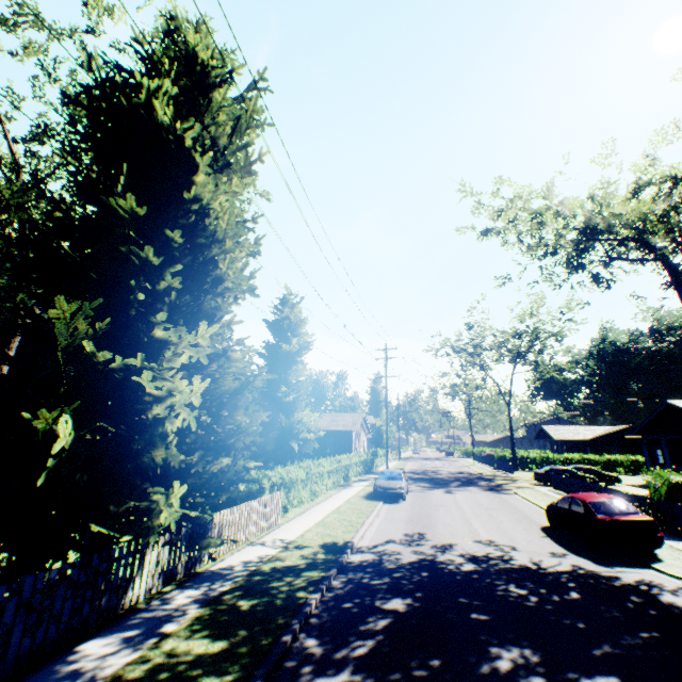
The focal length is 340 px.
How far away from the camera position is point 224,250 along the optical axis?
28.6 ft

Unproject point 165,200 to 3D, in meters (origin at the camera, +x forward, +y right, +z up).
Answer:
(8.96, -4.61, 3.68)

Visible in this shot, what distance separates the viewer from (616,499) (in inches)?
486

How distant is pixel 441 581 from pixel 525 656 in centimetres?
322

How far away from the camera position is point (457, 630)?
21.4ft

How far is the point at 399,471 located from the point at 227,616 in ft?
56.2

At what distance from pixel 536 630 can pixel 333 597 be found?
4144mm

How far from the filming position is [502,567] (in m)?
9.86

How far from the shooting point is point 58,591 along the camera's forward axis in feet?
18.5

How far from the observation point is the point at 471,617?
7.00m

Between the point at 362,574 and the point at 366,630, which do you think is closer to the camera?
the point at 366,630

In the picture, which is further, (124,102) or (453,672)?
(124,102)

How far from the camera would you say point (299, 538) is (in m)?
11.9

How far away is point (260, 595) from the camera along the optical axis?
7.54 metres

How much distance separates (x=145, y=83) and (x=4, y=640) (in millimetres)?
10566

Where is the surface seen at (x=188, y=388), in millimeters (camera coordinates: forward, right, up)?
(6418, -2878, -892)

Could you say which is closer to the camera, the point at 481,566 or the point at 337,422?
the point at 481,566

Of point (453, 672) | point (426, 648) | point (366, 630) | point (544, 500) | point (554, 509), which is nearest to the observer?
point (453, 672)

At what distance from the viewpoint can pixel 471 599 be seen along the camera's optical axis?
25.6 feet

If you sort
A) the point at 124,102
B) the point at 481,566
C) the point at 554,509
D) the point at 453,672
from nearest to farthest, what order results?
the point at 453,672
the point at 124,102
the point at 481,566
the point at 554,509

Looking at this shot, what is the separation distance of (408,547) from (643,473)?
50.6m

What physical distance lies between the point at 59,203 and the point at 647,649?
14.8 m

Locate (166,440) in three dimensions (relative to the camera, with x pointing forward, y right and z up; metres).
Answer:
(5.71, -2.92, -1.67)
